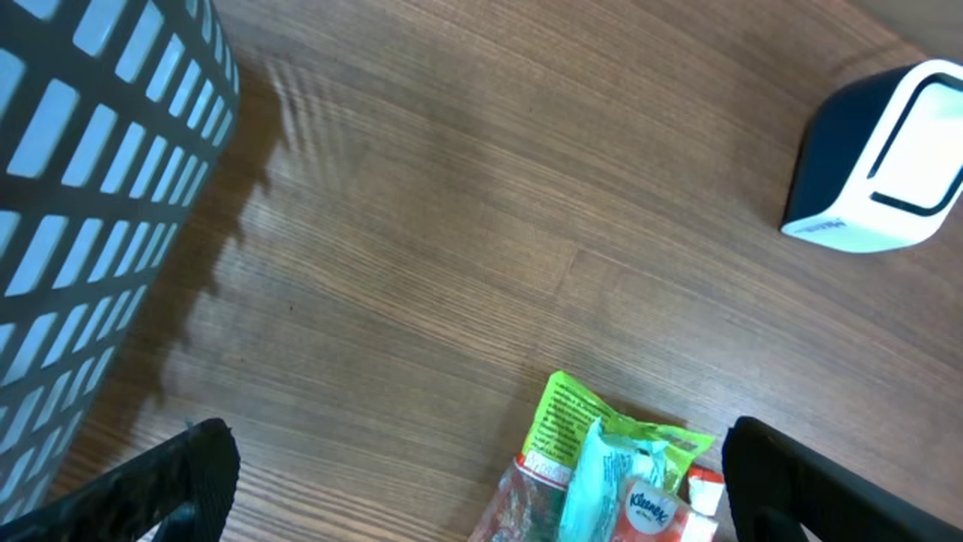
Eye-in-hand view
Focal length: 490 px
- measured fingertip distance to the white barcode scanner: 36.7 cm
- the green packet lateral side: Right
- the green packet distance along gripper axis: 19.1 cm
